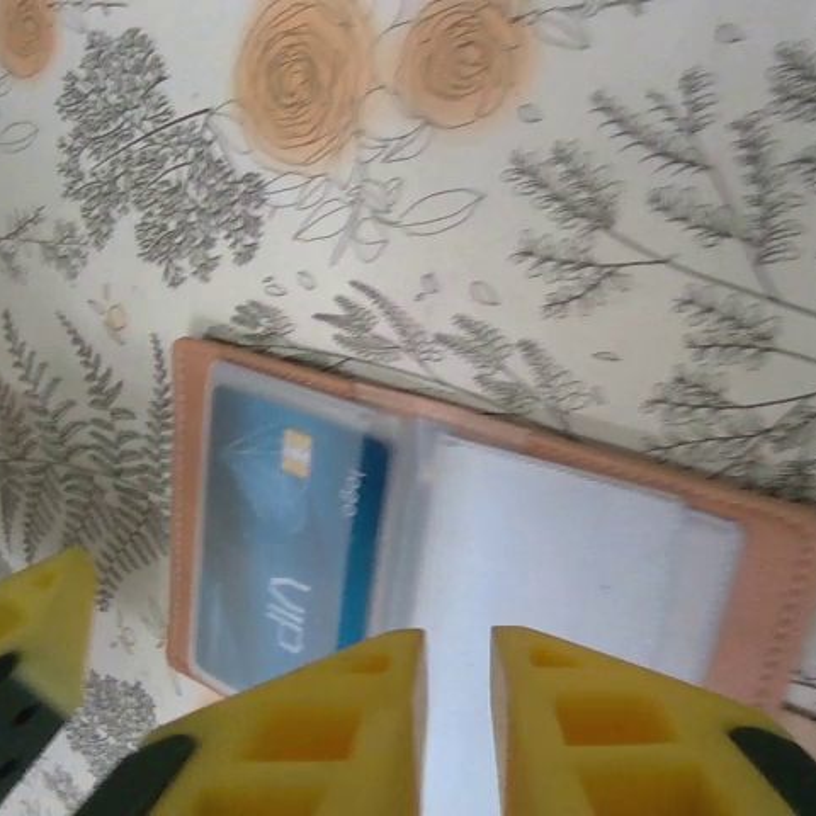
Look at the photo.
Operator: If the camera rolled a half turn around its lens axis, which side of the image would the card holder at (682, 573) be on, left or right?
Robot: left
Operator: If this photo were printed and then turned round through a full circle, which side would the card holder at (682, 573) be on, left or right?
Robot: right
